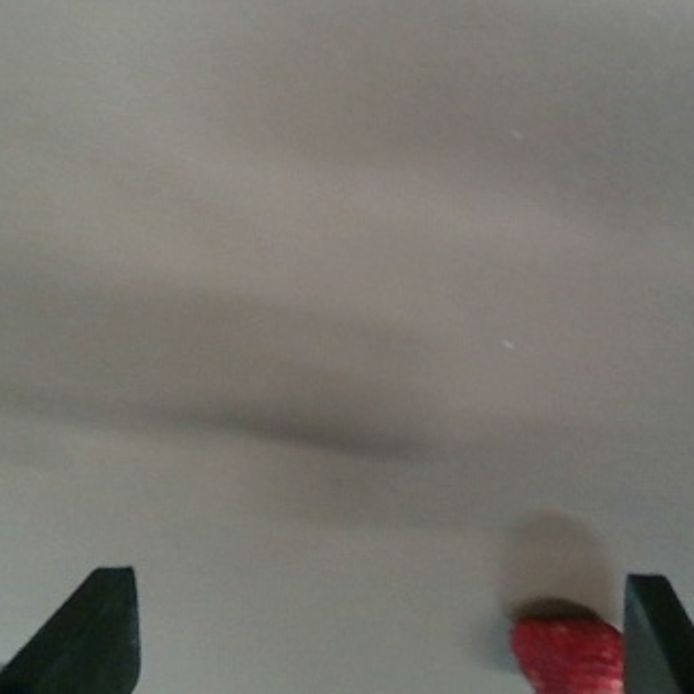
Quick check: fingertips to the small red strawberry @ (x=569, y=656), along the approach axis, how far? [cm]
That'd be 5.2 centimeters.
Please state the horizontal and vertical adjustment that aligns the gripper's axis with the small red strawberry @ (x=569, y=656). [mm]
Move 45 millimeters to the right and 46 millimeters down.
